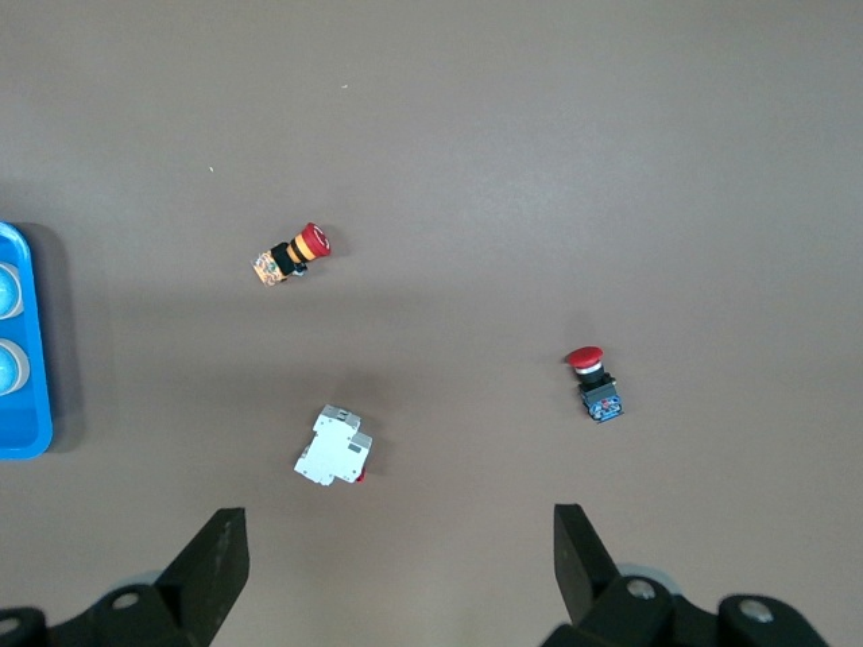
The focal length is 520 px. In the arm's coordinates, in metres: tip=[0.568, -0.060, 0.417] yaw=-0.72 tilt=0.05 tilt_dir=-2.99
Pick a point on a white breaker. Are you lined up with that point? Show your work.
White breaker: pixel (337, 452)
Going straight down, the gripper lands at: (432, 322)
Offset right in the image: about -0.105 m
Offset up in the image: about -0.136 m
Image right, in the arm's axes = (cos(yaw), sin(yaw)) = (cos(-0.72), sin(-0.72)) = (0.752, -0.659)
Image up, in the arm's axes = (-sin(yaw), cos(yaw)) = (0.659, 0.752)
Move = offset right * image right + offset up * image up = -0.105 * (0.752, -0.659) + (-0.136) * (0.659, 0.752) = (-0.169, -0.033) m
Goal = tip + move = (0.568, -0.060) + (-0.169, -0.033) = (0.399, -0.093) m
Distance to move = sqrt((-0.169)^2 + (-0.033)^2) = 0.172 m
Lined up (within 0.02 m)? 0.172 >= 0.02, so no
